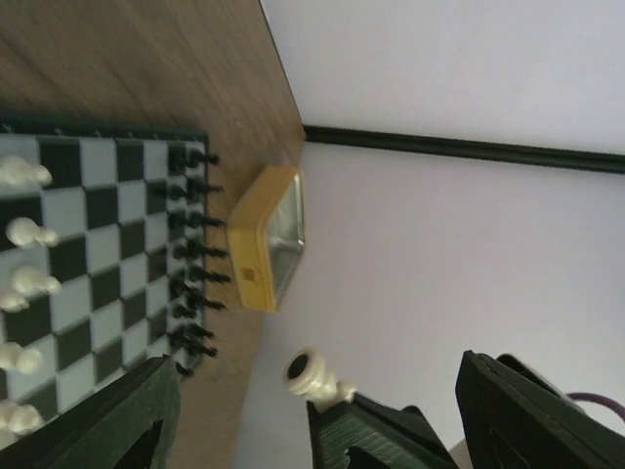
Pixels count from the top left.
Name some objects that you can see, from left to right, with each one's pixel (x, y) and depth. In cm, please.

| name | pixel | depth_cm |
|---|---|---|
| chessboard | [104, 254] | 28.8 |
| black chess piece | [175, 192] | 35.9 |
| black chess piece | [178, 161] | 35.6 |
| black chess piece | [180, 311] | 39.8 |
| black chess piece | [192, 329] | 42.6 |
| black chess piece | [192, 349] | 43.5 |
| black chess piece | [194, 219] | 39.8 |
| black chess piece | [195, 273] | 41.3 |
| black chess piece | [195, 188] | 39.0 |
| black chess piece | [195, 300] | 42.5 |
| black chess piece | [196, 156] | 38.5 |
| yellow box | [266, 229] | 52.0 |

